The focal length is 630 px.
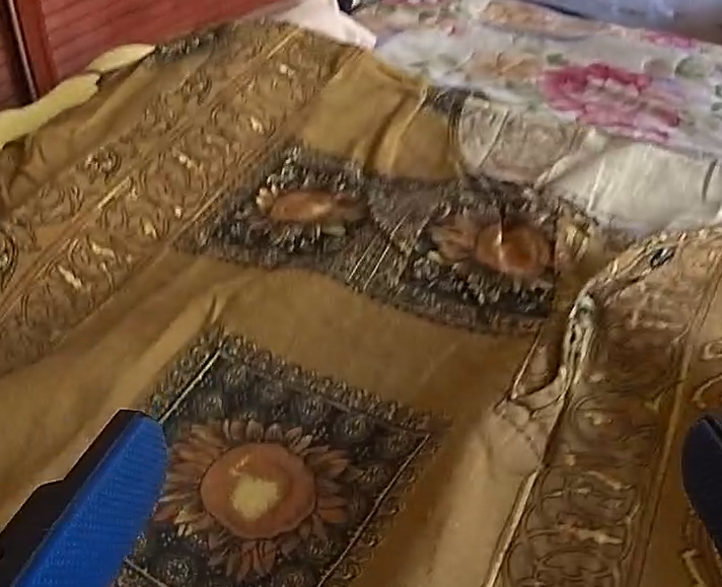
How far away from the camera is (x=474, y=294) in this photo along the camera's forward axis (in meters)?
0.240

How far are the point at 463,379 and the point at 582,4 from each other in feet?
6.428

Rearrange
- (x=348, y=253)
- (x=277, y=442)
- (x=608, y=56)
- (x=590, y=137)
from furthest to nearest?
1. (x=608, y=56)
2. (x=590, y=137)
3. (x=348, y=253)
4. (x=277, y=442)

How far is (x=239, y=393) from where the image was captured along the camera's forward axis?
217 millimetres

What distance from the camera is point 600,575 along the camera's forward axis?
155 millimetres

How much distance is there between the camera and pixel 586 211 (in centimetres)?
27.1

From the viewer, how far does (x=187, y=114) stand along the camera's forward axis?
0.320 metres

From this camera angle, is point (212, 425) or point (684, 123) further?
point (684, 123)

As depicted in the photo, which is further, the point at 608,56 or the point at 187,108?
the point at 608,56

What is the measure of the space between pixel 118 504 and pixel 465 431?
0.117 meters

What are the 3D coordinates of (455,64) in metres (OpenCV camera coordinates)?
(0.171, -0.422, 1.091)

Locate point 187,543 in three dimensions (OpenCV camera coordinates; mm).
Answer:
(-54, 77, 176)

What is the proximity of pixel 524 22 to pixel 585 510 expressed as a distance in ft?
4.125

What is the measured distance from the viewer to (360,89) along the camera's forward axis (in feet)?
1.161

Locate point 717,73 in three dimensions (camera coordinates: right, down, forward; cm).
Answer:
(68.3, -41.8, 101.0)

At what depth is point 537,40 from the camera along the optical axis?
115.6cm

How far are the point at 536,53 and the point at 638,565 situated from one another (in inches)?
44.51

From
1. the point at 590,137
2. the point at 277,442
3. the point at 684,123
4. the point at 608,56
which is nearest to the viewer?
the point at 277,442

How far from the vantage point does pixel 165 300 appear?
252 mm

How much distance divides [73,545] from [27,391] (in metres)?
0.157

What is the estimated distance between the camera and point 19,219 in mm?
266

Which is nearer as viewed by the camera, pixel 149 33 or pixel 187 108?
pixel 187 108

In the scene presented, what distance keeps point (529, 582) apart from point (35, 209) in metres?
0.261
